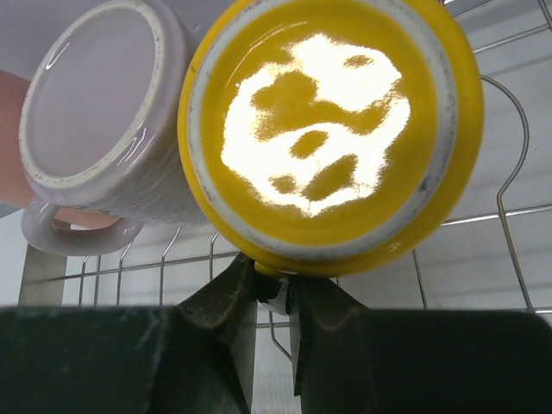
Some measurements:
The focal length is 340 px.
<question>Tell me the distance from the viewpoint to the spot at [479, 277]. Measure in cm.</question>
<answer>It's roughly 17.9 cm from the lens.</answer>
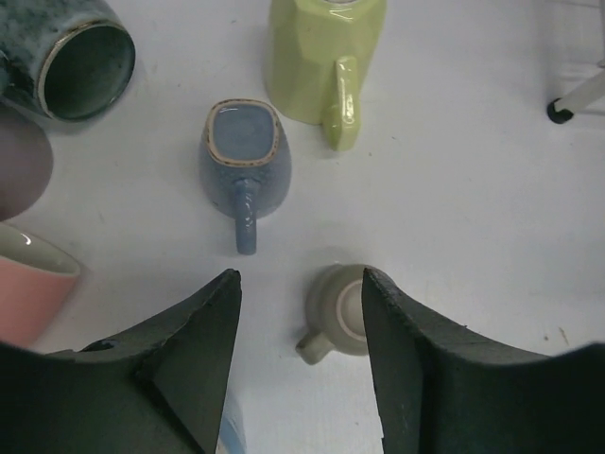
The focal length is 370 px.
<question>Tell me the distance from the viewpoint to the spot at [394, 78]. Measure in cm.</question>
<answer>It's roughly 33.3 cm from the lens.</answer>
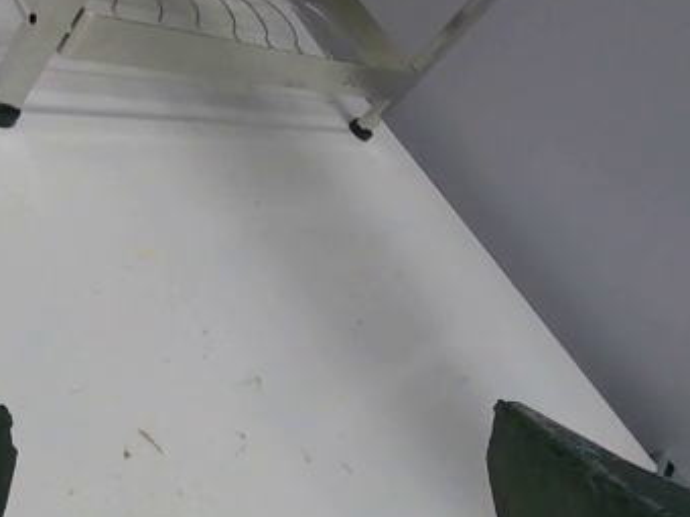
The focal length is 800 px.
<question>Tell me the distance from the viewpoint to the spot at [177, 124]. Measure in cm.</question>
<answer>It's roughly 54.0 cm from the lens.</answer>
